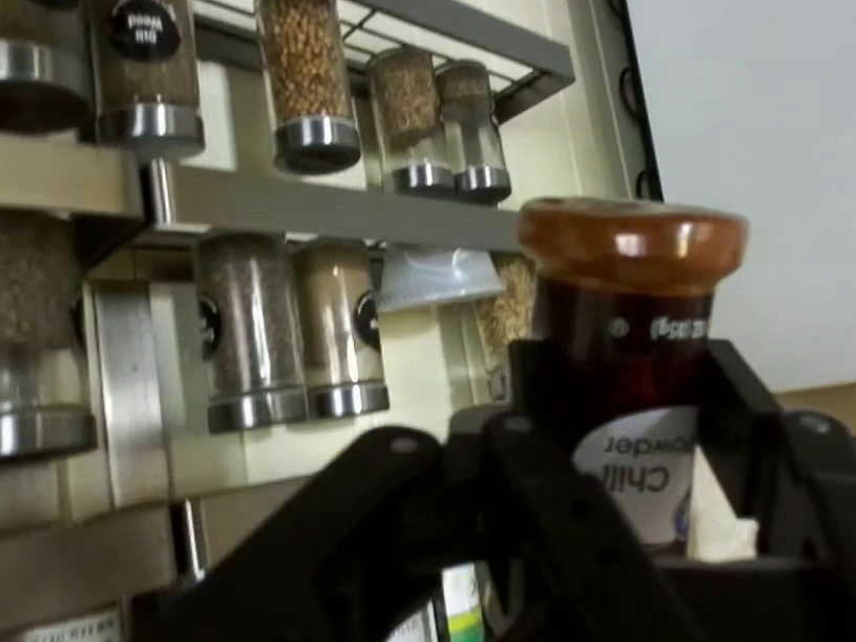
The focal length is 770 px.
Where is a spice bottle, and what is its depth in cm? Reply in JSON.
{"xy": [317, 144], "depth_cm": 37.1}
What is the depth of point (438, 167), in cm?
45.7
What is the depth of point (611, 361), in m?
0.145
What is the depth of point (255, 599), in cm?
8.7
